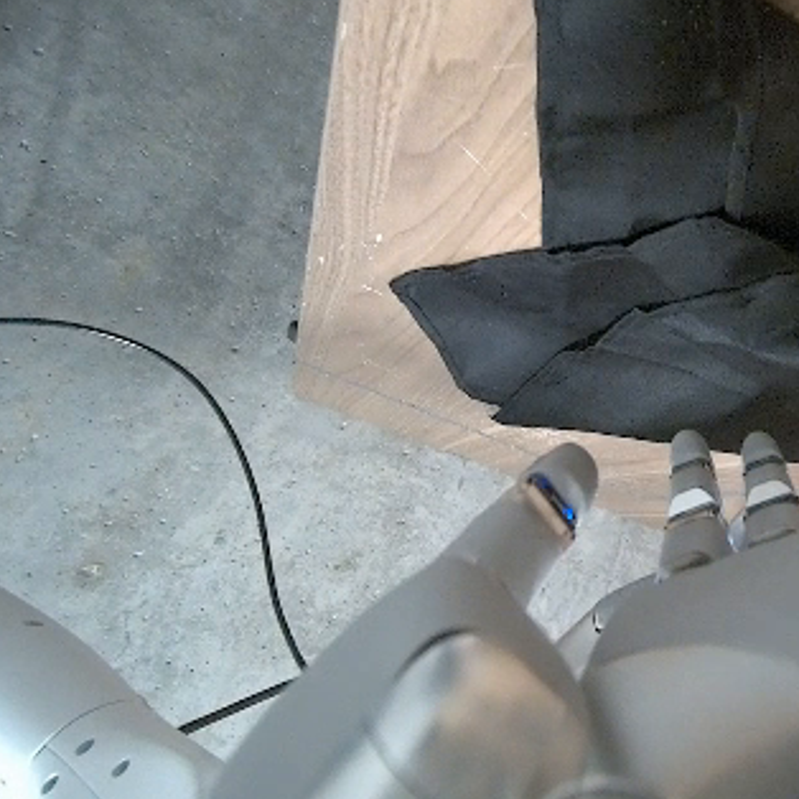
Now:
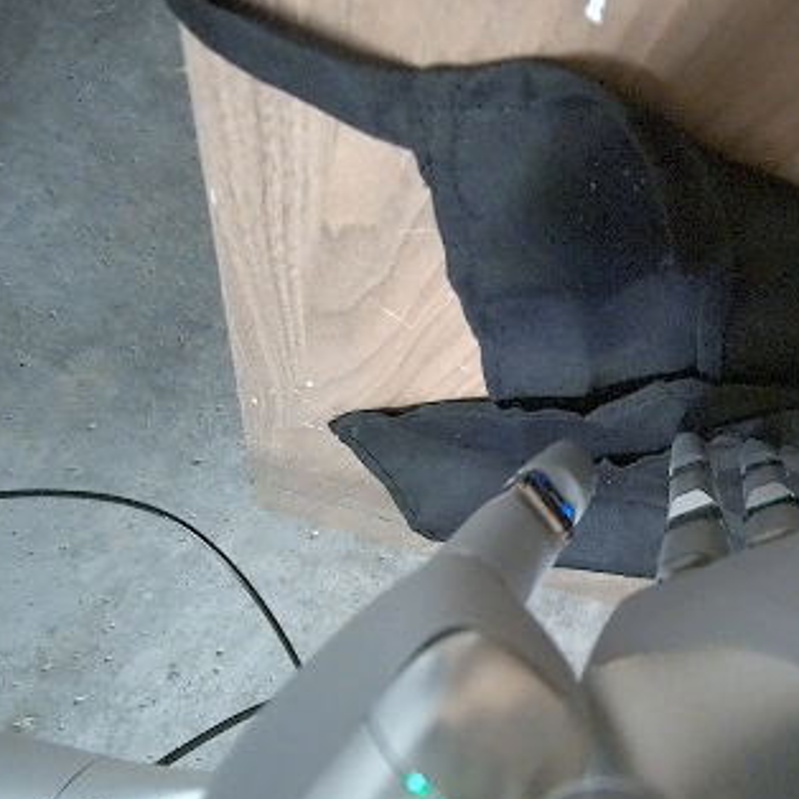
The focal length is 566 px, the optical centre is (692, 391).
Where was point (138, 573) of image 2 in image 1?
[186, 448]
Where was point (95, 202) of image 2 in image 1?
[132, 93]
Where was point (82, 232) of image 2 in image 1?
[121, 122]
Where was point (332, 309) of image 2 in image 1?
[418, 150]
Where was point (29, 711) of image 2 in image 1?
[96, 559]
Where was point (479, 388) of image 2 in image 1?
[533, 236]
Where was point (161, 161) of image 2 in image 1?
[193, 56]
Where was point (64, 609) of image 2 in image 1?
[122, 474]
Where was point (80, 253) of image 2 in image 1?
[120, 142]
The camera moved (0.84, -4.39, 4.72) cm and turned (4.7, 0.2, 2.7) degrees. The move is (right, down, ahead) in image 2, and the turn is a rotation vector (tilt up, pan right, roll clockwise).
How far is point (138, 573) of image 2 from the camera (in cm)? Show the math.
Same point in image 1: (186, 448)
Lens distortion: small, but non-square pixels can throw off triangulation
Depth ≈ 70.0 cm
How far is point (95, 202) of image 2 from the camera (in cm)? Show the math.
Same point in image 1: (132, 93)
Lens distortion: small, but non-square pixels can throw off triangulation
Depth ≈ 75.5 cm
